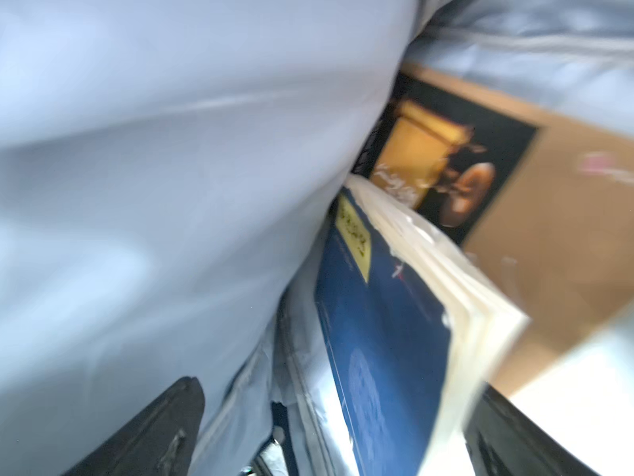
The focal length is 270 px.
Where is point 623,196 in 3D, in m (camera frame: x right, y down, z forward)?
(0.110, -0.014, 0.090)

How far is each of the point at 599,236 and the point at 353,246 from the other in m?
0.104

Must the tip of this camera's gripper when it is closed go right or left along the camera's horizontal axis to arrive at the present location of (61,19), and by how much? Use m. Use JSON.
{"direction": "left", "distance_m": 0.052}

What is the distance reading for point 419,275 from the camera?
0.093 metres

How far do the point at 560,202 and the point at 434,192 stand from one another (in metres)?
0.059

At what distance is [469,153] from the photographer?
13.8 centimetres

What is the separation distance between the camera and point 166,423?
0.249ft

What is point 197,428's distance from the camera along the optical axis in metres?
0.093

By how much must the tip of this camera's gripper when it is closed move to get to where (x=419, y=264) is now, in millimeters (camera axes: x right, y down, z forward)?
(34, -41, 0)

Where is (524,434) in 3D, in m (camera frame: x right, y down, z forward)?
(0.050, 0.044, 0.062)

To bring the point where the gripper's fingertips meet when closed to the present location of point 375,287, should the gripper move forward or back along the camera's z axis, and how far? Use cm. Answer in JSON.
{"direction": "forward", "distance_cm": 3.2}

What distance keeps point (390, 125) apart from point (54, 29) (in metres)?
0.173

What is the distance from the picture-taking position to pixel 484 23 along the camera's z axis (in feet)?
0.461

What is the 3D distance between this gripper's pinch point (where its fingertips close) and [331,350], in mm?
95

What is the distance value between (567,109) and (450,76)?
0.065 m

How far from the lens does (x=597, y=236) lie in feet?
0.317

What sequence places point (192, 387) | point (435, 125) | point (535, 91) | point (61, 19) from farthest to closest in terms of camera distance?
point (435, 125)
point (535, 91)
point (192, 387)
point (61, 19)

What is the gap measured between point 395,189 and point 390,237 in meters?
0.072

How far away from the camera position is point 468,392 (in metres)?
0.076

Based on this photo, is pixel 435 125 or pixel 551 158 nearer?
pixel 551 158

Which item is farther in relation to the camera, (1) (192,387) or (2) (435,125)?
(2) (435,125)

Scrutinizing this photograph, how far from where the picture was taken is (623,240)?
0.091 m

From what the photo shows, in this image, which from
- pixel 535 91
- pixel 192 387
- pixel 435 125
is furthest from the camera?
pixel 435 125

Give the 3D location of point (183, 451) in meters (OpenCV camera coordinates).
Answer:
(-0.041, 0.062, 0.085)

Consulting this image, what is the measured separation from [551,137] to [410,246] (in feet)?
0.248

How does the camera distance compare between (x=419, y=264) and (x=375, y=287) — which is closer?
(x=419, y=264)

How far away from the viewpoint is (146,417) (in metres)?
0.073
